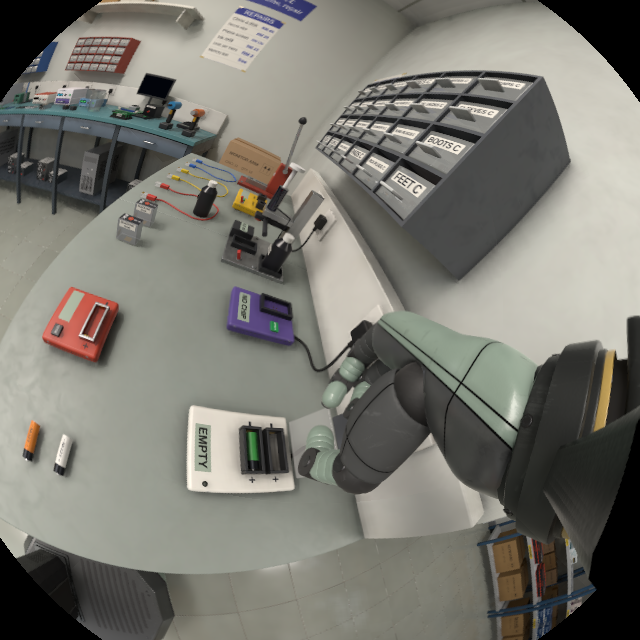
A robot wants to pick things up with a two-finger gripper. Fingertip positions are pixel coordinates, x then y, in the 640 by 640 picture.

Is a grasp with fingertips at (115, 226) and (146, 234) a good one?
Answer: Yes

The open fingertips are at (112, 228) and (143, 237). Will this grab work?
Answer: Yes

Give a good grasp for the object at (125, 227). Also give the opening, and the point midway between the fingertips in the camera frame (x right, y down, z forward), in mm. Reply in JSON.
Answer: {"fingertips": [[115, 227], [143, 236]], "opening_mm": 73, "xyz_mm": [-384, -177, 334]}

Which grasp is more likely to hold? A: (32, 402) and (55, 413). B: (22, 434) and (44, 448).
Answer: B

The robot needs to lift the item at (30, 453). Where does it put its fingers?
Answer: [[23, 436], [42, 448]]

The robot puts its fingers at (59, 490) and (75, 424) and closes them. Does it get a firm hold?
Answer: Yes

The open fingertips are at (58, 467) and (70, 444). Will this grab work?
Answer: No

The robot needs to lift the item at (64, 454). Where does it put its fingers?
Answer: [[53, 449], [76, 462]]

